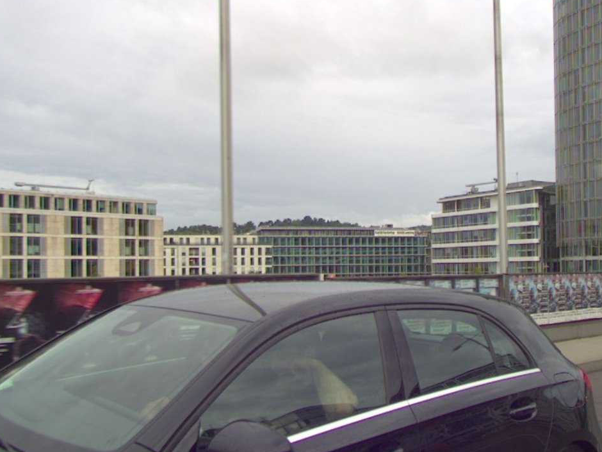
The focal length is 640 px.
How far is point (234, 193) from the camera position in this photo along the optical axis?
24.5ft

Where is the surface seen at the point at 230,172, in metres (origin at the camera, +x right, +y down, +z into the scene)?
(-0.83, -0.60, 7.48)

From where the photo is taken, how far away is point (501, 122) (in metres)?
11.2

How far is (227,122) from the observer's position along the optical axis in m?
7.48

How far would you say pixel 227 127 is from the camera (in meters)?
7.46

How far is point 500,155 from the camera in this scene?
11230 mm

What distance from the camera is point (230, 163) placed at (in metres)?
7.49

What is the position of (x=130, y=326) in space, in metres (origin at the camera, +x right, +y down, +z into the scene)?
(-0.85, 0.48, 3.14)

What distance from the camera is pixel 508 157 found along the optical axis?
1124 cm

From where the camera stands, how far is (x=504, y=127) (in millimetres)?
11304

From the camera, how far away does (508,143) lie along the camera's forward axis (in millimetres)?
11279
